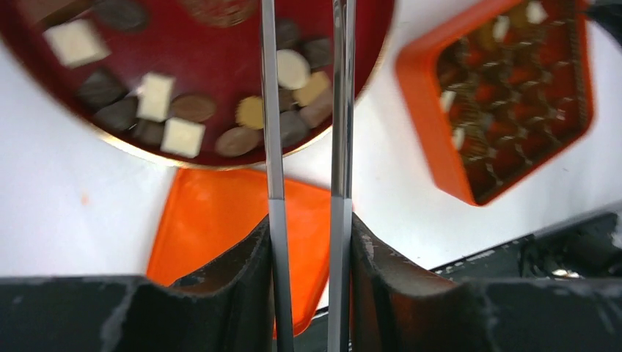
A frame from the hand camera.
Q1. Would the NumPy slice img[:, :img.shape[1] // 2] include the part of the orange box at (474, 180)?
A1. No

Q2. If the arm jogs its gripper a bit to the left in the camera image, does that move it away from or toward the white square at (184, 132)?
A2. Toward

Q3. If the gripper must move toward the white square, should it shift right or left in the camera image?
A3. Left

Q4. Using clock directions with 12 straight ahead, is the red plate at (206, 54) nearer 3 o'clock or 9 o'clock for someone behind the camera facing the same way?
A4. 9 o'clock

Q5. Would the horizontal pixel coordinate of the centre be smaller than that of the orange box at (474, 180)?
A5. Yes

